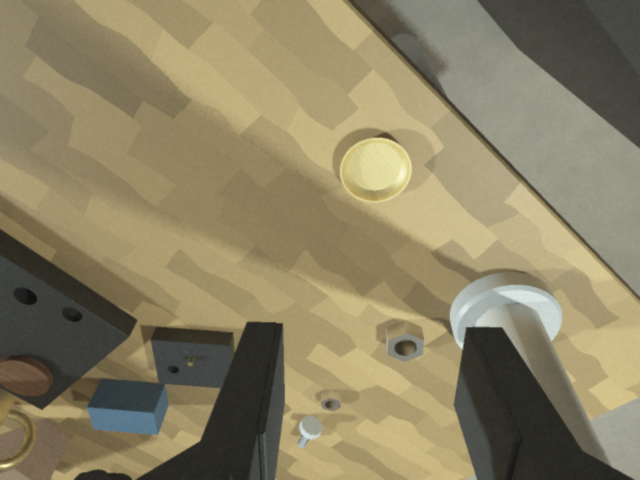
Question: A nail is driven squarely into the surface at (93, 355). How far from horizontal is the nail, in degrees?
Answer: 90 deg.

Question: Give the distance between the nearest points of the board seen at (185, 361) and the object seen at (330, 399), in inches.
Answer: 4 inches.

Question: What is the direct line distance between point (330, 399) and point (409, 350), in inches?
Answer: 4 inches.

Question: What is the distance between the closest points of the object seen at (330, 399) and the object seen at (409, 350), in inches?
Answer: 3 inches.

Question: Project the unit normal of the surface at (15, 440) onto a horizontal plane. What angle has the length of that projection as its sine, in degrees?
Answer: 90 deg.

